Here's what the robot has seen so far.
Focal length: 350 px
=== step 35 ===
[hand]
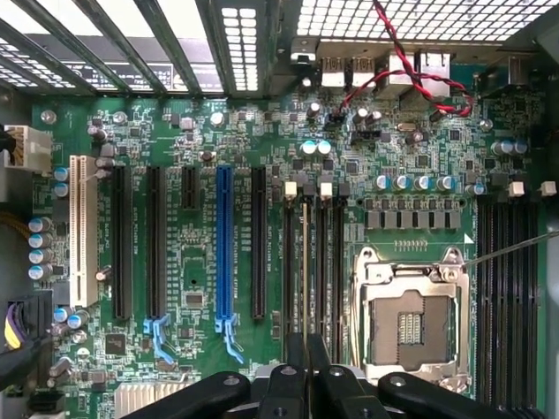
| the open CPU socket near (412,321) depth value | 22 cm |
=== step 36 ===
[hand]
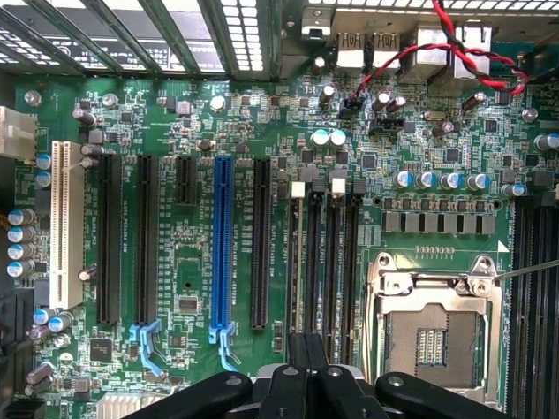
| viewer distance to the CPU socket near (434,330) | 19 cm |
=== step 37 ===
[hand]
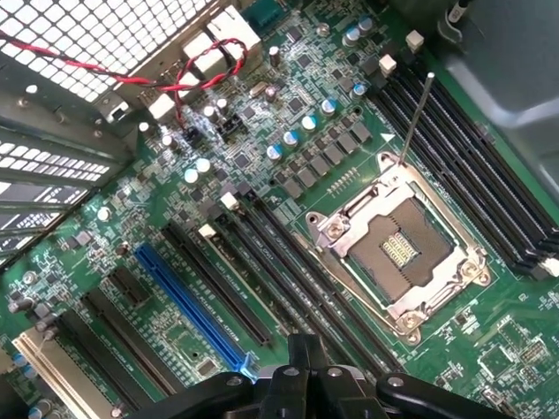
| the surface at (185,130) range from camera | 19 cm |
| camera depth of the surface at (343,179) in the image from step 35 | 22 cm |
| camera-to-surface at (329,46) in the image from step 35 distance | 19 cm |
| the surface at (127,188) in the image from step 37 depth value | 21 cm |
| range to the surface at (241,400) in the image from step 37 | 10 cm |
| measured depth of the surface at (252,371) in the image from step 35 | 21 cm |
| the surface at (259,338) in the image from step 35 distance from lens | 21 cm |
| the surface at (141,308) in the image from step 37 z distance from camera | 21 cm |
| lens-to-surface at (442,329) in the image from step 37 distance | 21 cm |
